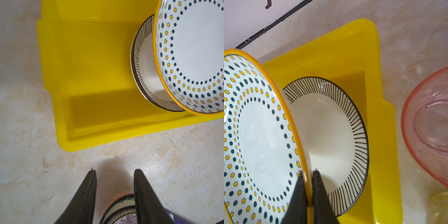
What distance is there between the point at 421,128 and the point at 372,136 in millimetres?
102

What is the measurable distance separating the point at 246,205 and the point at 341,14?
34.3cm

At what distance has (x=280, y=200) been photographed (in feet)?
0.455

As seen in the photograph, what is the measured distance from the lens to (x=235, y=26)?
0.358 meters

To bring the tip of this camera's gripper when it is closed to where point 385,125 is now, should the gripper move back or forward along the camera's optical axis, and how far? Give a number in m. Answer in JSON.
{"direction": "forward", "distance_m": 0.021}

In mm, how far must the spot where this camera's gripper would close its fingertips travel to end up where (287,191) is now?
60

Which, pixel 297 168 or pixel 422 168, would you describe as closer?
pixel 297 168

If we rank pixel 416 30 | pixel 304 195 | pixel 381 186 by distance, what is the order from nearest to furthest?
pixel 304 195
pixel 381 186
pixel 416 30

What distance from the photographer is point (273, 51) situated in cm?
32.4

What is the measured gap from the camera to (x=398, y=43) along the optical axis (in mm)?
205

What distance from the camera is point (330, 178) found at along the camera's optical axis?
0.200 m

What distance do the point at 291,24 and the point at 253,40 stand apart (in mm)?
210

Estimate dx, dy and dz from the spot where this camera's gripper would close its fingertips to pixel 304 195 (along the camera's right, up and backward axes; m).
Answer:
(0.004, 0.001, 0.022)

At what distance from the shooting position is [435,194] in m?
0.181

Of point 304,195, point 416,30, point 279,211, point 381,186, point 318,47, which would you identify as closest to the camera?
point 304,195

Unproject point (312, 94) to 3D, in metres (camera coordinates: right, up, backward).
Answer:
(-0.044, 0.030, -0.224)

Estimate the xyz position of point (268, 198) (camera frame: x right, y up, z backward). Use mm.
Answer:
(-87, -104, -151)

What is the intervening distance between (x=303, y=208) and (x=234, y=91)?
0.157 m

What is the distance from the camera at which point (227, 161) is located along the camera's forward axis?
169 millimetres

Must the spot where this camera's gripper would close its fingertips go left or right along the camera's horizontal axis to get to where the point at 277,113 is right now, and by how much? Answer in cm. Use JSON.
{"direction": "left", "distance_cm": 3.9}

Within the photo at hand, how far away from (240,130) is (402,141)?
232mm

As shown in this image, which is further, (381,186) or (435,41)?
(435,41)

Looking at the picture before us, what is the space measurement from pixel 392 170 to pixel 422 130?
0.102 m

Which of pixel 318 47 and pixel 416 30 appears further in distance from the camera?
pixel 416 30

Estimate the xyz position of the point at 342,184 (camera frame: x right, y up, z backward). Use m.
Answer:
(0.006, -0.095, -0.187)

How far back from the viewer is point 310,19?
0.276 metres

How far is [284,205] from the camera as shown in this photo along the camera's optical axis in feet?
0.443
